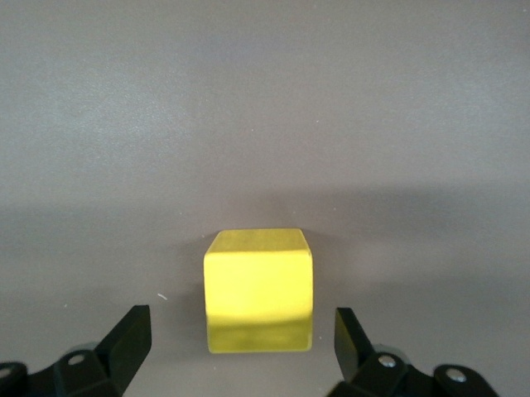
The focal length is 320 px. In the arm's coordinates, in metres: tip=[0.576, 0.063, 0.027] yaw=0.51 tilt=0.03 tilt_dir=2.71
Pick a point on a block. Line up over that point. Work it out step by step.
Block: at (258, 289)
Going straight down, the gripper lands at: (245, 316)
Gap right in the picture ≈ 0.008 m
Gap up in the picture ≈ 0.022 m
Picture right, in the arm's axes = (cos(yaw), sin(yaw)) = (cos(0.51), sin(0.51)) = (0.873, 0.488)
Picture up, in the arm's axes = (-sin(yaw), cos(yaw)) = (-0.488, 0.873)
Move = gap right * picture right + gap up * picture up = 0.008 * (0.873, 0.488) + 0.022 * (-0.488, 0.873) = (-0.004, 0.023) m
New position = tip + move = (0.576, 0.063) + (-0.004, 0.023) = (0.572, 0.086) m
Length of the move = sqrt((-0.004)^2 + 0.023^2) = 0.023 m
Lined up already (within 0.02 m)? 0.023 >= 0.02, so no
